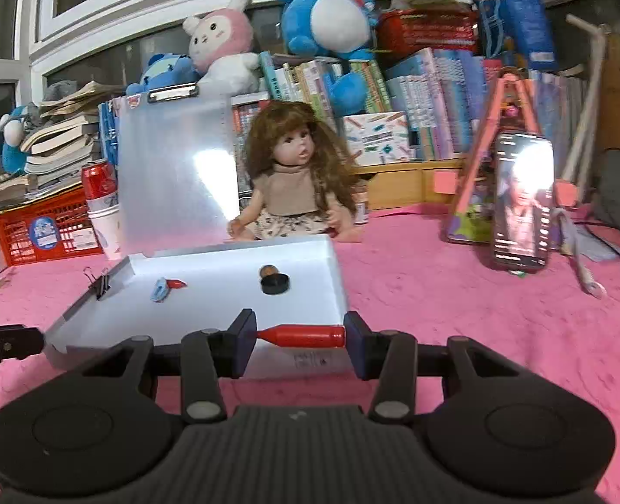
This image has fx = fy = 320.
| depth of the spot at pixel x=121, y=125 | 50.6 cm |
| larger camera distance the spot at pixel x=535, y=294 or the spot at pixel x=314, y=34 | The spot at pixel x=314, y=34 |
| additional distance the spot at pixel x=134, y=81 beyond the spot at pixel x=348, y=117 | 13.9 cm |
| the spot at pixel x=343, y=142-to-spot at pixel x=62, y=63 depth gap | 8.5 cm |
